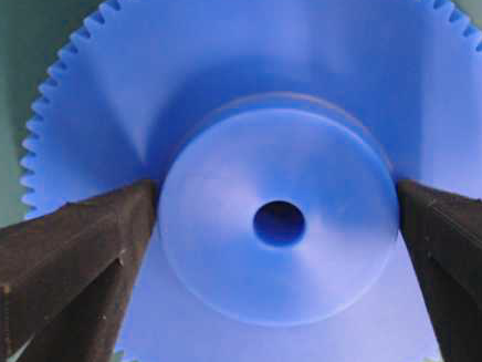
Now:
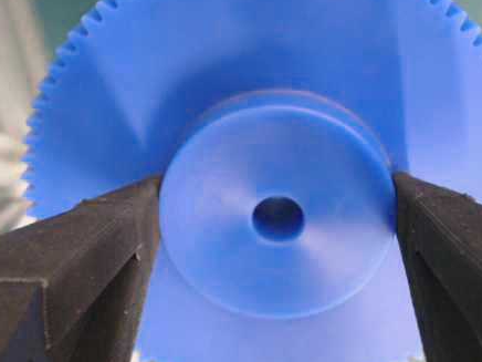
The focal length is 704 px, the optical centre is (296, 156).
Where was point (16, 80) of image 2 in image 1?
out of view
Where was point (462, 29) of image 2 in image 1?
moved
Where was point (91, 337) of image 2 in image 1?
on the gripper
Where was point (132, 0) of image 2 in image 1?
moved
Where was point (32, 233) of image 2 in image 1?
on the gripper
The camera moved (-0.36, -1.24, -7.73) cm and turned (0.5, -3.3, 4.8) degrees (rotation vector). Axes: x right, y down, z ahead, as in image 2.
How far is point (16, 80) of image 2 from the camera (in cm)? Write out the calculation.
Match in image 1: out of view, so can't triangulate
Depth ≈ 22.7 cm
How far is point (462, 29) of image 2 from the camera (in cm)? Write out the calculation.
Match in image 1: it moved, so can't triangulate
Depth ≈ 16.6 cm
